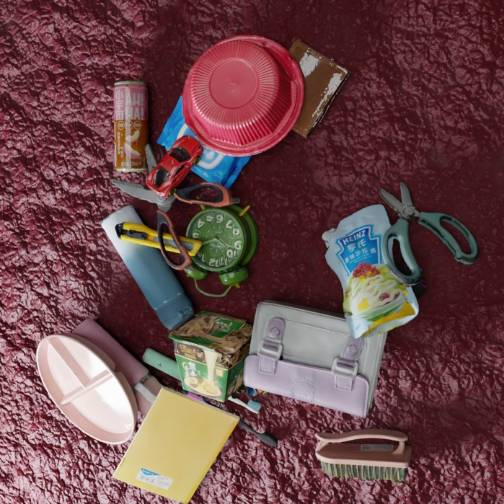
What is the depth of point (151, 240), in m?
1.06
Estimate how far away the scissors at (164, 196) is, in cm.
105.5
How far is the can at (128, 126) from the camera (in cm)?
110.8
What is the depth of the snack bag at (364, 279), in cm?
97.7
